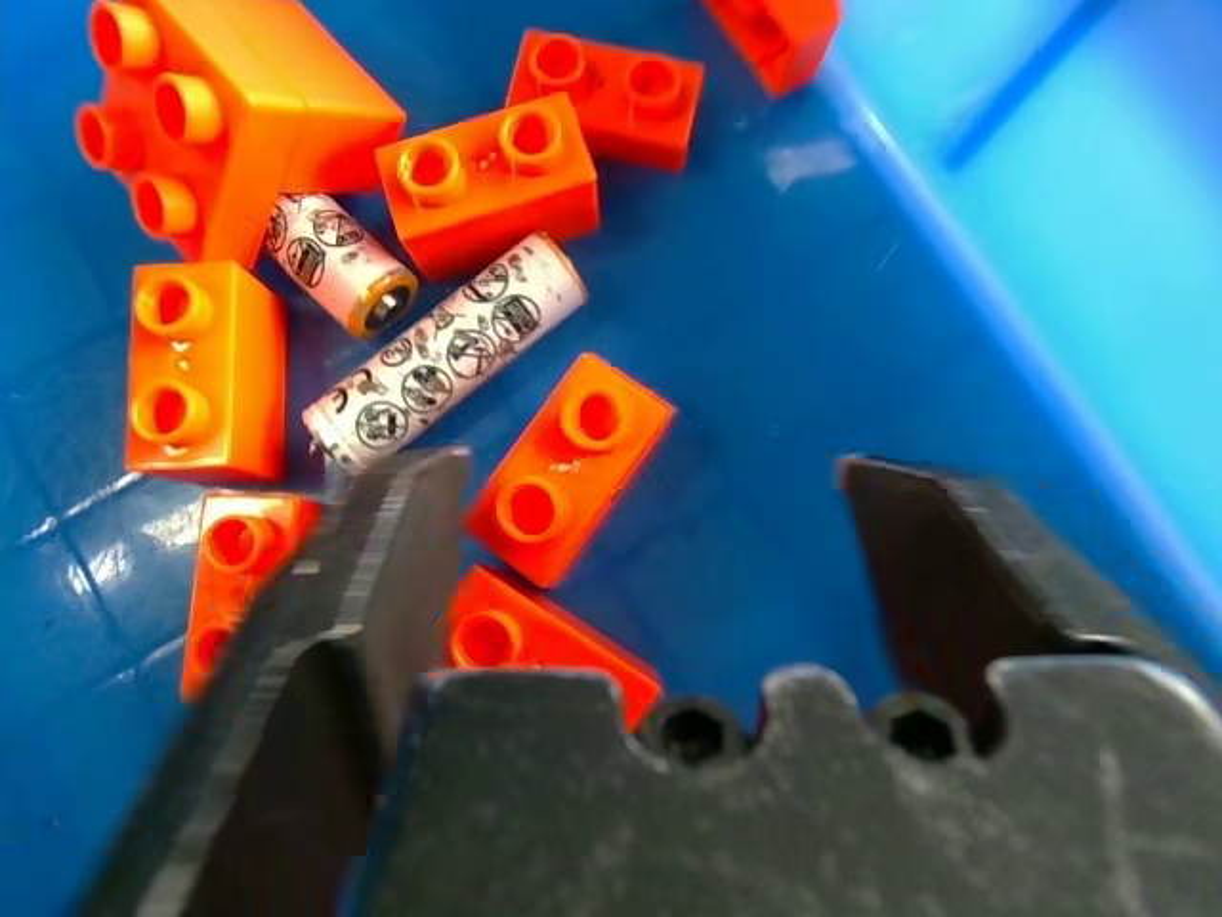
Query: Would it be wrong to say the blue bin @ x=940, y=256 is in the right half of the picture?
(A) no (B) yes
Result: (A)
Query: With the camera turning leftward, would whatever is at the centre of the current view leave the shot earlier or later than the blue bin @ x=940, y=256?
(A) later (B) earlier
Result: (A)
